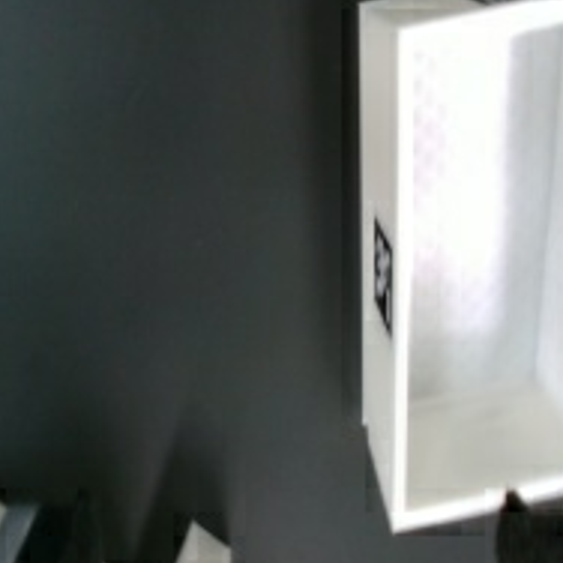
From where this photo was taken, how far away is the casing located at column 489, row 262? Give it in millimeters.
207 mm
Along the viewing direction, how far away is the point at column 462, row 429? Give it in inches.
8.1 in
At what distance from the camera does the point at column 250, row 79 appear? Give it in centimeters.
18.1 cm
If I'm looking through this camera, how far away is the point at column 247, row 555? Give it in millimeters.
231 mm
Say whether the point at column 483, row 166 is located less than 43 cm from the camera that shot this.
Yes
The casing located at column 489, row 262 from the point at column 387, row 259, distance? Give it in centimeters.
6.6 cm
